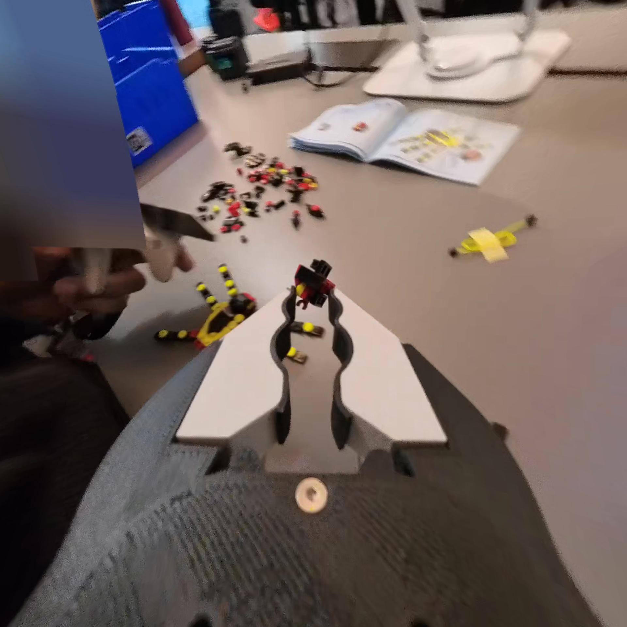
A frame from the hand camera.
| true distance the point at 265,255 to the point at 532,196 | 0.262 metres |
| true distance the point at 242,220 to the point at 259,169 | 0.102 metres |
| true distance the point at 393,151 to the point at 616,527 | 0.348 metres |
| the point at 393,151 observed depth | 0.306 metres |
| closer to camera (the point at 259,169 vs the point at 532,196) | The point at 532,196 |
| estimated depth of the point at 242,220 | 0.327 metres |
| range delta the point at 265,255 minus the point at 616,527 | 0.162 metres |
